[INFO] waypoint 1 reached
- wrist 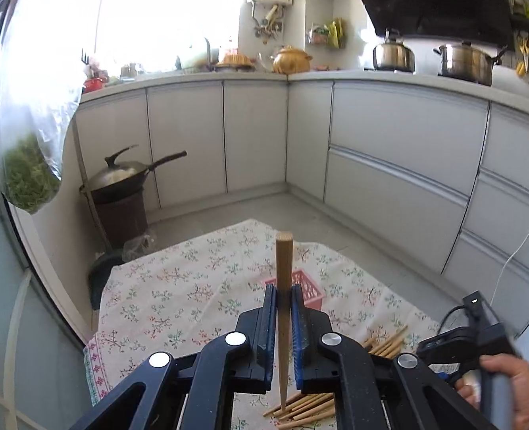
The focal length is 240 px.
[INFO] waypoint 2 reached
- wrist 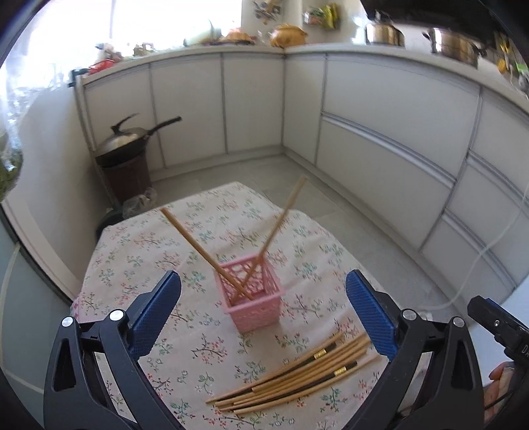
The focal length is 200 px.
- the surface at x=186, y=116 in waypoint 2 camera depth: 1003mm.
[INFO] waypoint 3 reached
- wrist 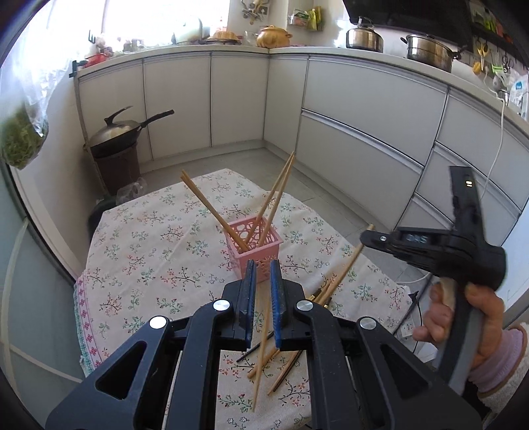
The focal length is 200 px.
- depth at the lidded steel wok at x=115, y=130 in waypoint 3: 686mm.
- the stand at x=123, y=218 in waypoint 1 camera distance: 932mm.
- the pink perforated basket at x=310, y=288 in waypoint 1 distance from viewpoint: 378mm.
